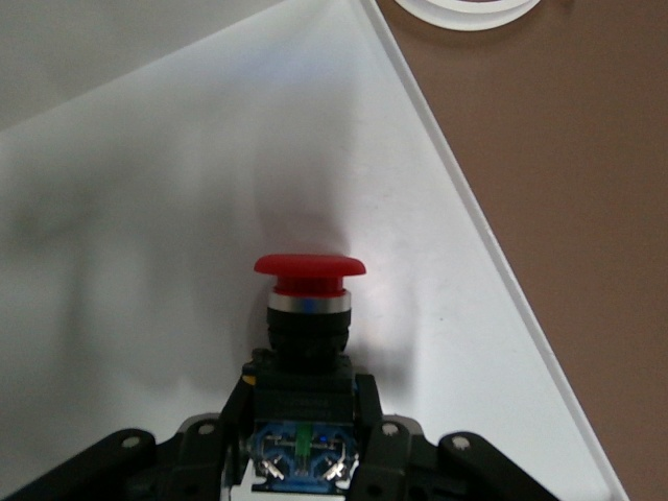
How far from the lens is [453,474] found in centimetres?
10.2

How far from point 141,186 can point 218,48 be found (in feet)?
0.217

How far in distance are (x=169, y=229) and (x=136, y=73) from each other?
66 millimetres

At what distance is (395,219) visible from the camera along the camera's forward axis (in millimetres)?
171

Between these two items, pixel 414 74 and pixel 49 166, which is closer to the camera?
pixel 49 166

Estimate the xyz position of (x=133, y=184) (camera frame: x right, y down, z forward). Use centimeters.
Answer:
(-8.4, -2.8, 16.5)

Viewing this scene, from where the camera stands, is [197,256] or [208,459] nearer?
[208,459]

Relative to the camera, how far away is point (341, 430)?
131mm

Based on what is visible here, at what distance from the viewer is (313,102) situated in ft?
0.559

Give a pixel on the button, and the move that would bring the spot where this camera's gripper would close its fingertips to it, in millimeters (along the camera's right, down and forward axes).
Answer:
(309, 313), offset (2, -39, -30)

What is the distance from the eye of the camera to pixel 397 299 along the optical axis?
0.556ft

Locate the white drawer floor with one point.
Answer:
[137,209]

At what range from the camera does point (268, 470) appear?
0.426 feet

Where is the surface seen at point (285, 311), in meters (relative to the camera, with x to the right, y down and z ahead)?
(-0.017, 0.020, 0.135)

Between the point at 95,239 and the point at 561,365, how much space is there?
12.67 inches

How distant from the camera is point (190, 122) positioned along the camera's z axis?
16.7 cm

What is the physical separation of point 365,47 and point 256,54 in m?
0.047

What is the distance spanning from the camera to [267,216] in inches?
6.61

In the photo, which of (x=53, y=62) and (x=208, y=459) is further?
(x=53, y=62)
